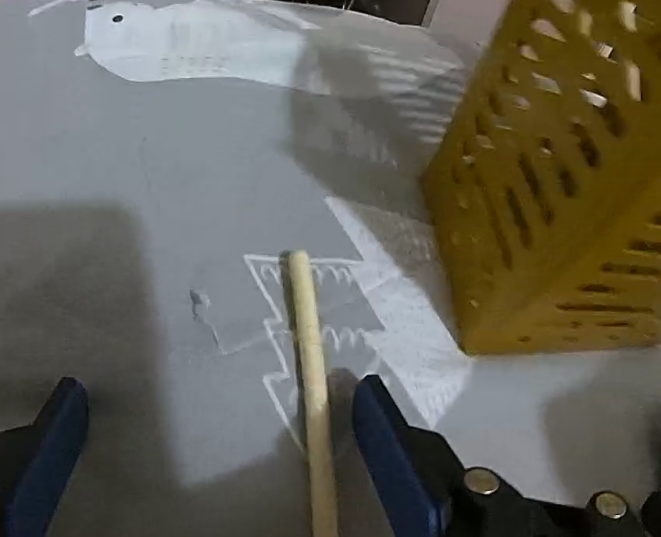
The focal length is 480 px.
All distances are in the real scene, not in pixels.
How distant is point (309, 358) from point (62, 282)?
7.3 centimetres

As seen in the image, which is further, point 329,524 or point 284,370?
point 284,370

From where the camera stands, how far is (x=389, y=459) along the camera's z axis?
0.096 metres

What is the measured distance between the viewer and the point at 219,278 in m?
0.136

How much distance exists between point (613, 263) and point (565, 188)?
23 millimetres

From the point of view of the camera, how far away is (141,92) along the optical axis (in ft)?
0.542

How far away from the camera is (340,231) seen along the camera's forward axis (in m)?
0.156

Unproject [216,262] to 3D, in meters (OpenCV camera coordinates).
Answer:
(-0.033, -0.002, 0.138)

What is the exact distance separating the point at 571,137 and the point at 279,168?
0.097m

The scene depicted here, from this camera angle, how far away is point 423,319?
0.148 metres

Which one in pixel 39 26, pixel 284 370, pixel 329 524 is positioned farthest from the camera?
pixel 39 26

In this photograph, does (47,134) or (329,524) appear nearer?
(329,524)

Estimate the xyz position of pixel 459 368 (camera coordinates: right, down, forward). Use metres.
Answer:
(0.041, 0.030, 0.143)

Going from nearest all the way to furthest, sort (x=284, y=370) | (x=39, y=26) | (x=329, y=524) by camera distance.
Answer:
(x=329, y=524) → (x=284, y=370) → (x=39, y=26)

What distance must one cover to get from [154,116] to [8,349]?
0.321 feet

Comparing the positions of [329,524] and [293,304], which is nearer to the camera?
[329,524]

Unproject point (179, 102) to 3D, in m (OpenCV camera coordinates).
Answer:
(-0.055, -0.063, 0.167)

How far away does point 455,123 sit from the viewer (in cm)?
16.1

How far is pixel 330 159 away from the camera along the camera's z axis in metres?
0.172

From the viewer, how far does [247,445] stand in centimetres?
11.4

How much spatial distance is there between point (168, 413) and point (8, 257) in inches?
2.68

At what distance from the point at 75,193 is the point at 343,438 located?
0.361 feet

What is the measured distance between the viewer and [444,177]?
0.167m
